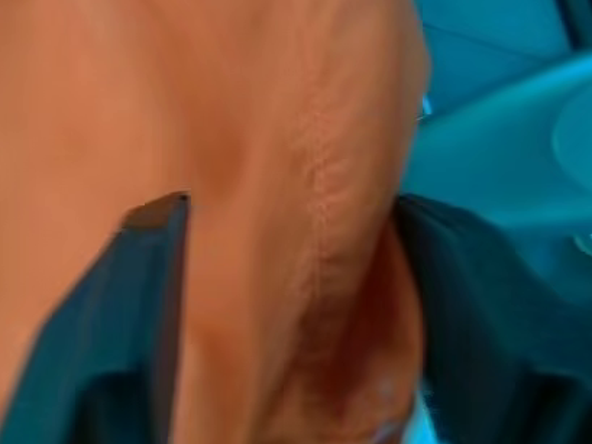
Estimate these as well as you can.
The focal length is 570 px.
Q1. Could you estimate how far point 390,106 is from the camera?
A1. approx. 8.8 centimetres

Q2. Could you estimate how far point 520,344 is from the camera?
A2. approx. 6.8 centimetres

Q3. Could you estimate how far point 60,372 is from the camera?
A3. approx. 6.3 centimetres

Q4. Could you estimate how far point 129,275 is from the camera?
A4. approx. 7.3 centimetres

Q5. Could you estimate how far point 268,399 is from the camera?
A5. approx. 9.3 centimetres

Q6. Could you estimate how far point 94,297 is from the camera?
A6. approx. 7.1 centimetres

